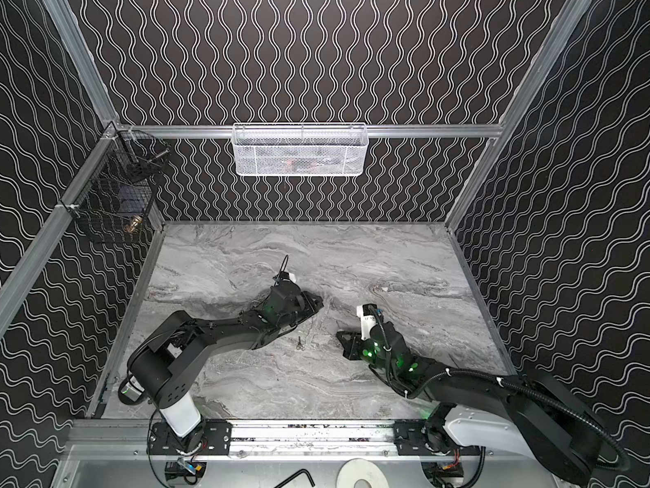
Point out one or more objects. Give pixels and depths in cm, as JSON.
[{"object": "white tape roll", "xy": [356, 469], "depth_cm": 71.4}, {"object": "black allen key", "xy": [304, 470], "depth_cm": 71.4}]
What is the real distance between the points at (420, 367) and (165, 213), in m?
1.058
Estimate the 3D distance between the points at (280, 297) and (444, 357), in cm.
54.6
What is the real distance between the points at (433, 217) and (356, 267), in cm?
42.3
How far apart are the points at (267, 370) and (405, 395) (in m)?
0.383
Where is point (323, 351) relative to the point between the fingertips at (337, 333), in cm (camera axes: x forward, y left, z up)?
3.7, 3.5, -6.3
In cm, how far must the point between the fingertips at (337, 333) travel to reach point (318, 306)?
10.1
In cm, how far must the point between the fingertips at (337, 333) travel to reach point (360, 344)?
10.7
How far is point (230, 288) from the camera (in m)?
1.041
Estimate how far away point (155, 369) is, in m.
0.466
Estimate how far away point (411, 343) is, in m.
0.919
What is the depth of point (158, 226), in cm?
124.8
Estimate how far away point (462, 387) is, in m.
0.542
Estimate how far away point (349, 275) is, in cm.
107.7
